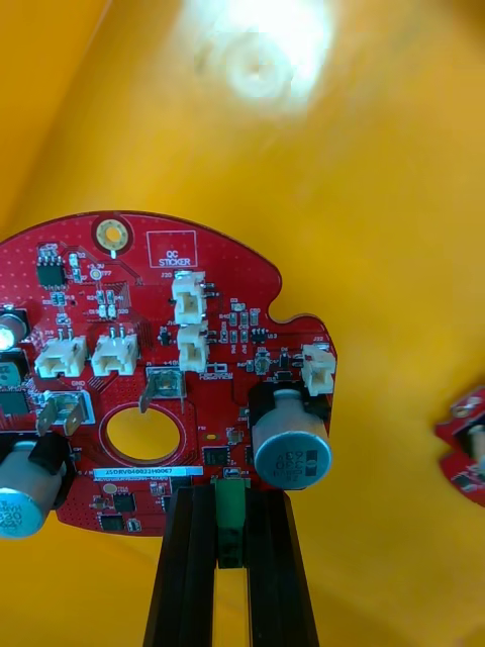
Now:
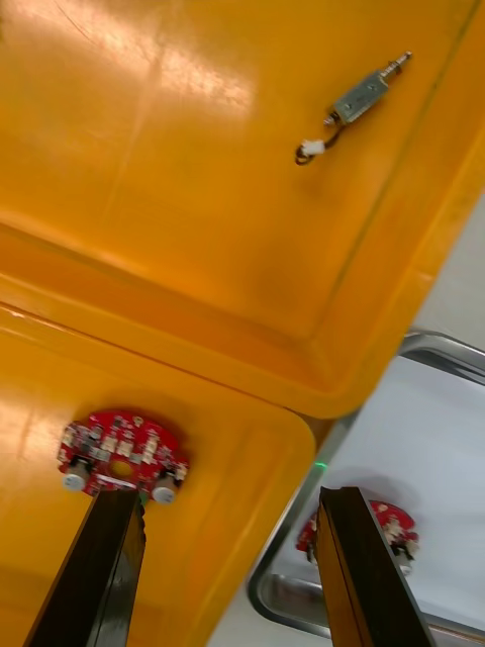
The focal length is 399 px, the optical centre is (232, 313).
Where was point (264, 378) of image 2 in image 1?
out of view
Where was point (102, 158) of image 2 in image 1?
out of view
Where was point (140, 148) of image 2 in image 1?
out of view
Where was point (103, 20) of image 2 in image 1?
out of view
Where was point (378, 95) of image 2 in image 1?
out of view
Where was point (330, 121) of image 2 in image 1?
out of view
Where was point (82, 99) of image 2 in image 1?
out of view
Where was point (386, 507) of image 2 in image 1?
out of view
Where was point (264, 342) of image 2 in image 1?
out of view
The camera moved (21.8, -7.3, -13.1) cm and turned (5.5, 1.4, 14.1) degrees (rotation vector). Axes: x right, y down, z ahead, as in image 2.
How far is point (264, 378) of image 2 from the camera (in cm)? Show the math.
In image 1: out of view, so can't triangulate
Estimated depth ≈ 20.8 cm
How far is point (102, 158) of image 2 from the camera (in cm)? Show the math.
In image 1: out of view, so can't triangulate
Estimated depth ≈ 23.5 cm
